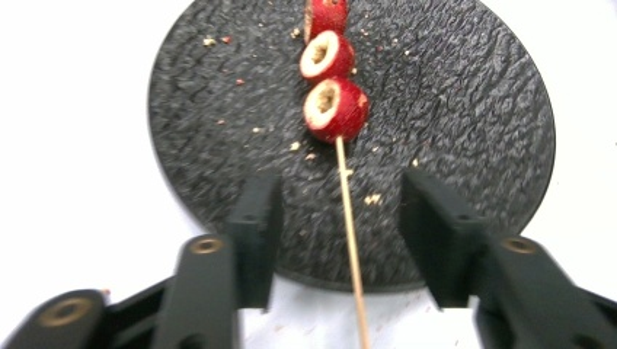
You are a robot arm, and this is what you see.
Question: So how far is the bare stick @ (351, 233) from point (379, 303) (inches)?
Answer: 1.4 in

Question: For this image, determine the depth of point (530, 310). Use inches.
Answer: 2.1 in

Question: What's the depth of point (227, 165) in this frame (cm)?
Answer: 14.7 cm

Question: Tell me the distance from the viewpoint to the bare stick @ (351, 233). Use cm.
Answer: 13.6 cm

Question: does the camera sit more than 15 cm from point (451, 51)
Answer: yes

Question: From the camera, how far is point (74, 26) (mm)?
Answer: 194 mm

